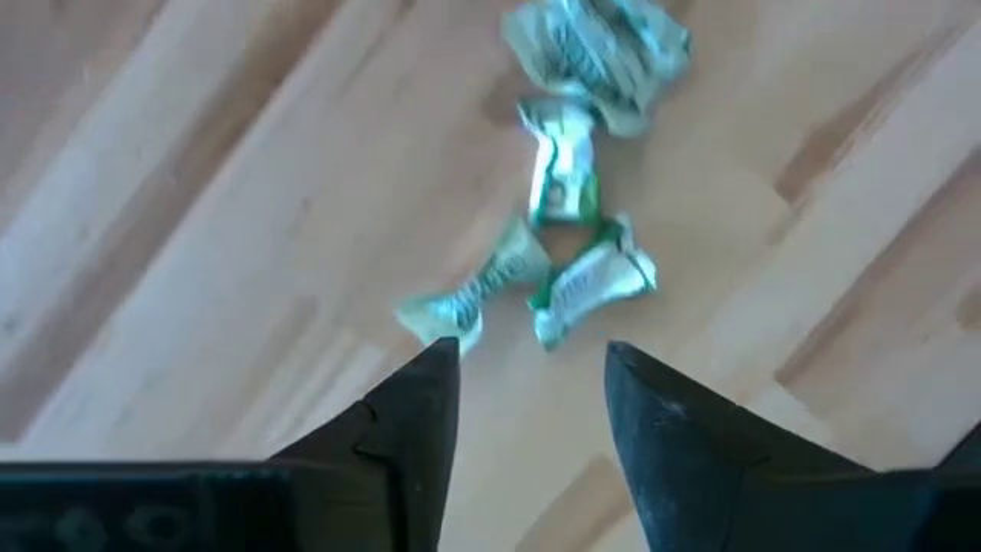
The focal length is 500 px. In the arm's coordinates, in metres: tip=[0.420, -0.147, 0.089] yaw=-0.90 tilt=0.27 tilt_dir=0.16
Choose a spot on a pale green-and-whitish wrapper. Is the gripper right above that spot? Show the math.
Pale green-and-whitish wrapper: pixel (437, 316)
Spot straight below the gripper: (492, 306)
Gap right in the image ≈ -0.022 m
Gap up in the image ≈ -0.002 m
Image right, in the arm's axes = (cos(yaw), sin(yaw)) = (cos(-0.90), sin(-0.90)) = (0.622, -0.783)
Image up, in the arm's axes = (-sin(yaw), cos(yaw)) = (0.783, 0.622)
Move = gap right · image right + gap up · image up = -0.022 · (0.622, -0.783) + (-0.002) · (0.783, 0.622) = (-0.015, 0.016) m
Target = tip + move = (0.420, -0.147) + (-0.015, 0.016) = (0.405, -0.131) m
Distance to move = √((-0.015)² + 0.016²) = 0.022 m
Lined up (within 0.02 m)? 0.022 ≥ 0.02, so no
